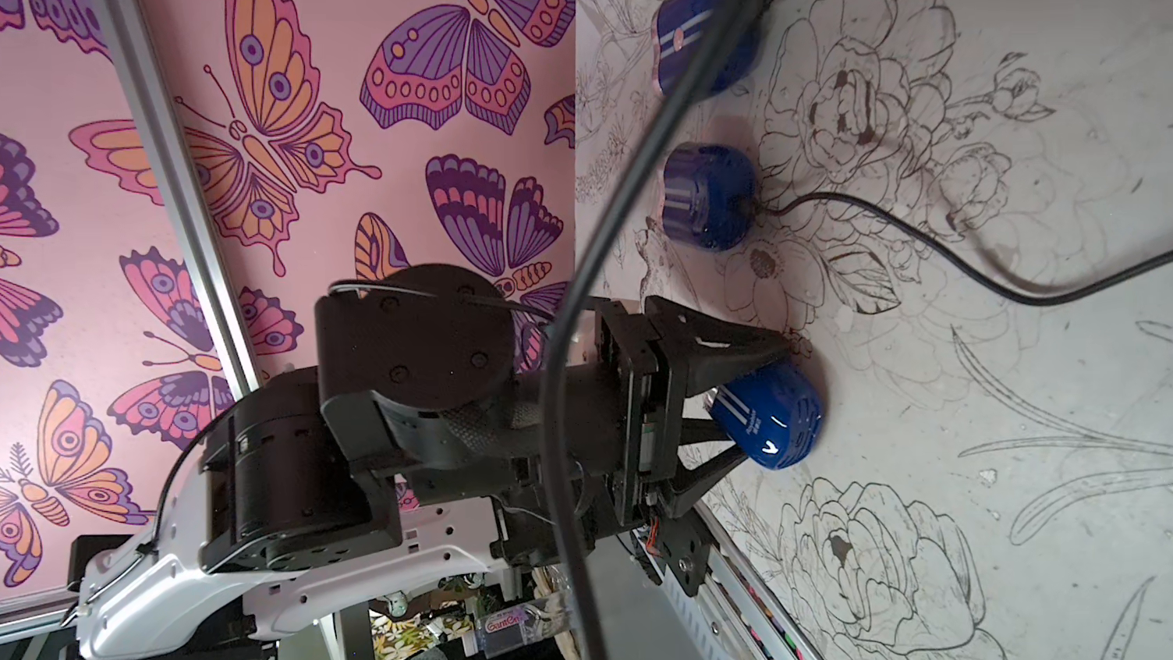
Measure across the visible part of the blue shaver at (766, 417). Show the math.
Physical span ≈ 5.0 cm
Edges: (737, 446), (808, 379)
Apparent span = sqrt((808 - 737)^2 + (446 - 379)^2) = 98 px
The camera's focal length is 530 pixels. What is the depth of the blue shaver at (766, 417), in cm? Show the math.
Distance from the camera = focal length * physical span / apparent span = 530 * 5.0 / 98 = 27.0 cm
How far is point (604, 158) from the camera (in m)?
0.494
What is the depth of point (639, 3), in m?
0.388
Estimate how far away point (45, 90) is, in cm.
47.4
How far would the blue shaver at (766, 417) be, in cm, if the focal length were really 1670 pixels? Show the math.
Distance from the camera = focal length * physical span / apparent span = 1670 * 5.0 / 98 = 85.2 cm
